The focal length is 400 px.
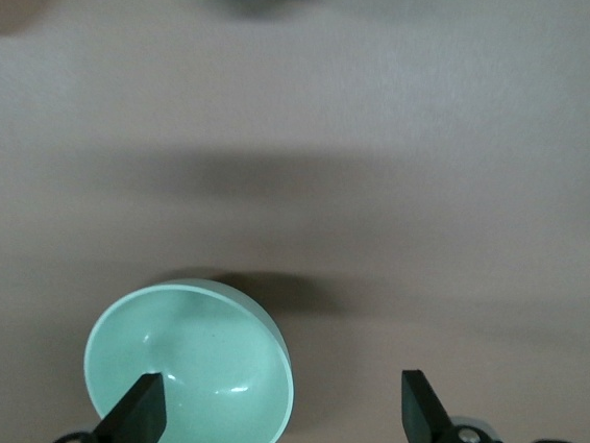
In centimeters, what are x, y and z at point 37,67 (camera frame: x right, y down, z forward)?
(-17.2, -10.3, 27.6)

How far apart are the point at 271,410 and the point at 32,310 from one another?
203mm

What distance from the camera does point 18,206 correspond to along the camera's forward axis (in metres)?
0.301

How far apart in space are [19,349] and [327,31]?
0.337m

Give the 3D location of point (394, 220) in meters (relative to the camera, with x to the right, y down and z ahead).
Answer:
(0.066, -0.001, 0.267)

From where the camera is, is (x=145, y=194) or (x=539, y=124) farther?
(x=145, y=194)

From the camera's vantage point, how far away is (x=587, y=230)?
0.825 feet

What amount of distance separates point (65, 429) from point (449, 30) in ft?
1.380

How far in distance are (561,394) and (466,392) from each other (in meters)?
0.067

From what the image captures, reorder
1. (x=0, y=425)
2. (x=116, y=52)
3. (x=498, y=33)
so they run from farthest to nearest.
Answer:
(x=0, y=425) → (x=116, y=52) → (x=498, y=33)

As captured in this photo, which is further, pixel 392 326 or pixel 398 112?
pixel 392 326

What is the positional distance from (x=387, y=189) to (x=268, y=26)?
126 millimetres

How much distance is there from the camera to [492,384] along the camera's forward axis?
28.3 cm

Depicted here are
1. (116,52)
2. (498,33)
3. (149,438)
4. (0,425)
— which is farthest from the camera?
(0,425)

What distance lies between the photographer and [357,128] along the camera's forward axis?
0.845 ft

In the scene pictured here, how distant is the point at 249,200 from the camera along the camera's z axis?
0.277 metres

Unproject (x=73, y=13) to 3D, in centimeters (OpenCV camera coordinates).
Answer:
(-14.2, -13.4, 26.5)

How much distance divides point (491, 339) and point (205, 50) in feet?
0.898

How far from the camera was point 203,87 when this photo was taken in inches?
10.41

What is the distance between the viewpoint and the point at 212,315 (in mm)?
294

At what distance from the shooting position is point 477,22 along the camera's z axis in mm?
235

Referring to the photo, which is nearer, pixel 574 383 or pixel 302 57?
pixel 302 57

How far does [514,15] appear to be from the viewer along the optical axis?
0.231 m
